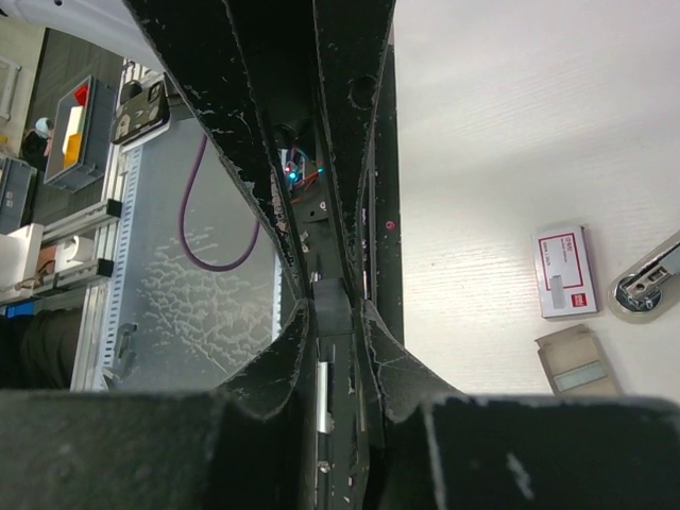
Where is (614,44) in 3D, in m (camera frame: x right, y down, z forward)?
(0.231, -0.177, 0.382)

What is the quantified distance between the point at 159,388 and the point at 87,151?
8.711ft

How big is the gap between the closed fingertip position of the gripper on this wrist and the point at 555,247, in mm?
273

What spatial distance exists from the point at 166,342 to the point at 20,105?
4462 mm

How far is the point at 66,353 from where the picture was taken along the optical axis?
2.808 ft

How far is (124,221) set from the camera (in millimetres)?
791

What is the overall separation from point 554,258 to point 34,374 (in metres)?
0.974

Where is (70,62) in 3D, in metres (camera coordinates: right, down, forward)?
(-2.126, -1.522, 3.608)

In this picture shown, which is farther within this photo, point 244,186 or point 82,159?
point 82,159

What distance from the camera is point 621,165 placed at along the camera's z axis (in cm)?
35.9

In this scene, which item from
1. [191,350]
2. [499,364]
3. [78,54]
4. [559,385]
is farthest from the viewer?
[78,54]

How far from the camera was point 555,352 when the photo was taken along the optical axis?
35.3 cm

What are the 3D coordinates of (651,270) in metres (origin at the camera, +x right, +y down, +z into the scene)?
(0.210, 0.010, 0.307)

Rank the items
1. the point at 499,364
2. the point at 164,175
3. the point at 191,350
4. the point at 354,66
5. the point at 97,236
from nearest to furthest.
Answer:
the point at 354,66
the point at 499,364
the point at 191,350
the point at 164,175
the point at 97,236

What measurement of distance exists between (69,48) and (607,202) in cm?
440.8

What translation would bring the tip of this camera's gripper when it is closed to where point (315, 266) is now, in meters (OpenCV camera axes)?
(-0.008, -0.014, 0.007)

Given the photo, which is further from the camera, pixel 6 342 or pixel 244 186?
pixel 6 342

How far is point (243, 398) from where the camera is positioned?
0.237 ft

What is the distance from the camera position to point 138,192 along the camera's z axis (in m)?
0.788

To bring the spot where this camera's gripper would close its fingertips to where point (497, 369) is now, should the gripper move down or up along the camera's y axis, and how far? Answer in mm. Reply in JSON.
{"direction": "down", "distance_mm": 77}

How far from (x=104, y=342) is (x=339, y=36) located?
760 mm

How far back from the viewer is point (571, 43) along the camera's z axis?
405 mm

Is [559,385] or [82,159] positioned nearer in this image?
[559,385]

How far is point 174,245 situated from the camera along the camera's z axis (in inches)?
26.98

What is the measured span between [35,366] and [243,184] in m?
0.993

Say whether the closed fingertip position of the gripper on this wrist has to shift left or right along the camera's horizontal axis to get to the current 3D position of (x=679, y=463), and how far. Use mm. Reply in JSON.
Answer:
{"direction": "right", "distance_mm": 24}

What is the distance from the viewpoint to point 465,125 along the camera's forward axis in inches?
17.66
